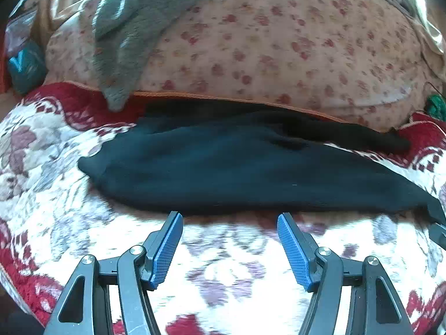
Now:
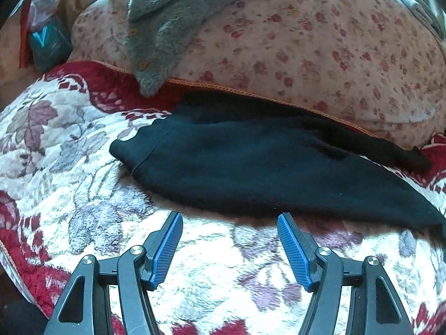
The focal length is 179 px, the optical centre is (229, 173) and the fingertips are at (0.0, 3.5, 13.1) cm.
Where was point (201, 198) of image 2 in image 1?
[157, 202]
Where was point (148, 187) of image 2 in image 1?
[110, 196]
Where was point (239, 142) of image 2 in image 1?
[194, 146]
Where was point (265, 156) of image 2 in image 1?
[219, 157]
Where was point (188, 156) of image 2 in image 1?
[143, 165]
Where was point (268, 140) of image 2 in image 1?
[223, 140]
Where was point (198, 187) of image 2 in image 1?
[154, 192]
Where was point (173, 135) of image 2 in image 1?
[129, 146]
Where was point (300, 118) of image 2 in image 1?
[260, 114]
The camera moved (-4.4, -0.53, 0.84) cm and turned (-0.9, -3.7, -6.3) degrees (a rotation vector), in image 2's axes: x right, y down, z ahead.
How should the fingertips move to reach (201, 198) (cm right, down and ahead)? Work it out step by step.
Same point in image 1: (157, 202)
Lens distortion: too large to triangulate
Estimated depth ≈ 15.9 cm
Right of the camera = (x − centre x) × depth / focal length = (201 − 229) × 15.9 / 179 = -2.5 cm
Down from the camera = (y − centre y) × depth / focal length = (198 − 173) × 15.9 / 179 = 2.2 cm
From the fingertips = (right, down, depth) − fingertips = (-2.5, 2.2, 15.9) − (0.0, 3.5, 13.1) = (-2.5, -1.3, 2.8) cm
If I closed now, would that point be between the fingertips? no
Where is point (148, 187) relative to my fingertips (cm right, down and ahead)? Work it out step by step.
Same point in image 1: (110, 196)
Lens distortion: too large to triangulate
Estimated depth ≈ 16.5 cm
Right of the camera ≈ -8.1 cm
Down from the camera ≈ 1.4 cm
From the fingertips = (right, down, depth) − fingertips = (-8.1, 1.4, 16.5) − (0.0, 3.5, 13.1) = (-8.1, -2.1, 3.4) cm
If I closed now, would that point be between the fingertips? no
